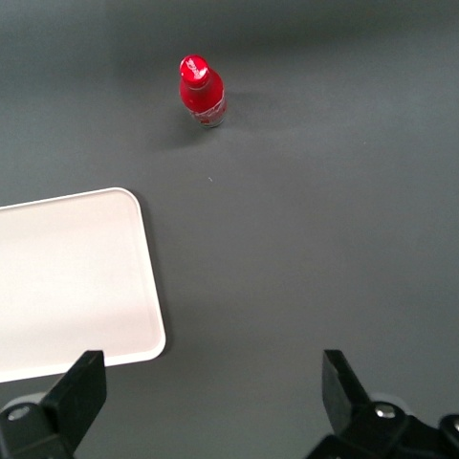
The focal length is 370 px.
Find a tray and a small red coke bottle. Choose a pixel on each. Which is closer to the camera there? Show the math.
Tray: pixel (32, 284), depth ≈ 56.3 cm
Small red coke bottle: pixel (202, 86), depth ≈ 38.0 cm
Depths: 38.0 < 56.3
Answer: small red coke bottle
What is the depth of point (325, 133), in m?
0.537
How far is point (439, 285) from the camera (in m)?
0.562
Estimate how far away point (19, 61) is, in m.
0.526
